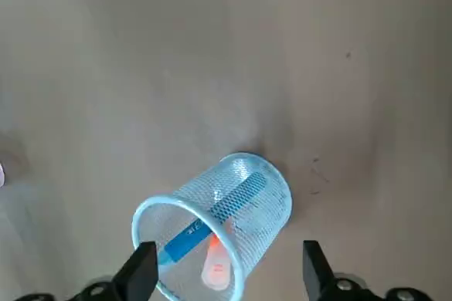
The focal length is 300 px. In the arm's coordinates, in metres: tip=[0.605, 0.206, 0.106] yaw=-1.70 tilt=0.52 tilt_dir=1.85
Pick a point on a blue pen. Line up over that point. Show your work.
Blue pen: at (219, 214)
Going straight down, the gripper lands at: (299, 172)
Gap right in the picture ~ -0.023 m
Gap up in the picture ~ -0.001 m
Picture right, in the arm's axes = (cos(yaw), sin(yaw)) = (cos(-1.70), sin(-1.70)) = (-0.129, -0.992)
Picture up, in the arm's axes = (-sin(yaw), cos(yaw)) = (0.992, -0.129)
Move = gap right * picture right + gap up * picture up = -0.023 * (-0.129, -0.992) + (-0.001) * (0.992, -0.129) = (0.002, 0.023) m
Target = tip + move = (0.605, 0.206) + (0.002, 0.023) = (0.607, 0.229) m
Distance to move = sqrt(0.002**2 + 0.023**2) = 0.023 m
Lined up to begin with (within 0.02 m)? 0.023 >= 0.02, so no
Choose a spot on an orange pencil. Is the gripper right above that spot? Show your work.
Orange pencil: at (216, 258)
Going straight down, the gripper lands at: (299, 172)
Gap right in the picture ~ -0.047 m
Gap up in the picture ~ -0.061 m
Picture right, in the arm's axes = (cos(yaw), sin(yaw)) = (cos(-1.70), sin(-1.70)) = (-0.129, -0.992)
Picture up, in the arm's axes = (-sin(yaw), cos(yaw)) = (0.992, -0.129)
Move = gap right * picture right + gap up * picture up = -0.047 * (-0.129, -0.992) + (-0.061) * (0.992, -0.129) = (-0.054, 0.054) m
Target = tip + move = (0.605, 0.206) + (-0.054, 0.054) = (0.551, 0.260) m
Distance to move = sqrt((-0.054)**2 + 0.054**2) = 0.076 m
Lined up (within 0.02 m)? 0.076 >= 0.02, so no
